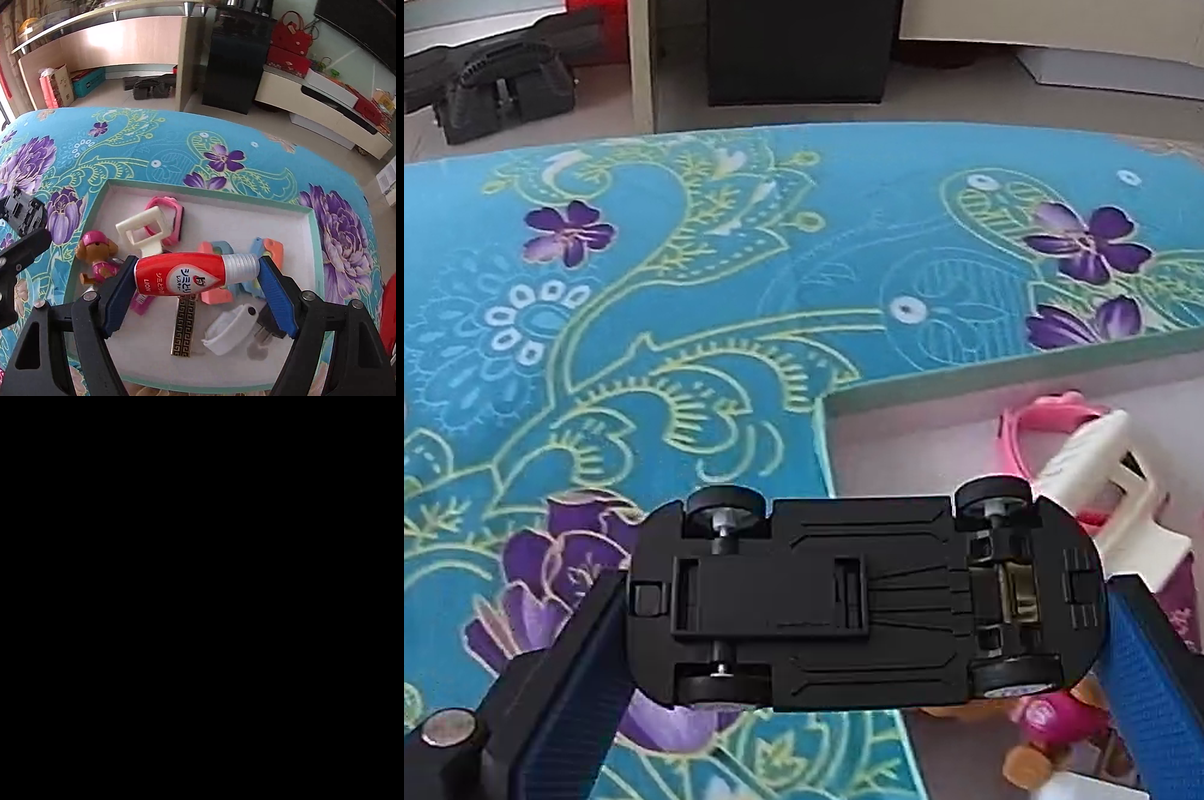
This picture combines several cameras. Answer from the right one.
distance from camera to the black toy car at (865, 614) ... 10.2 cm
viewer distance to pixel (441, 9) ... 129.0 cm
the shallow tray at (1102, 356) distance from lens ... 26.2 cm
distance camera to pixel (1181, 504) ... 24.6 cm
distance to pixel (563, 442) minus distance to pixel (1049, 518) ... 14.7 cm
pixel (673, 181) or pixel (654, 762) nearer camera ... pixel (654, 762)
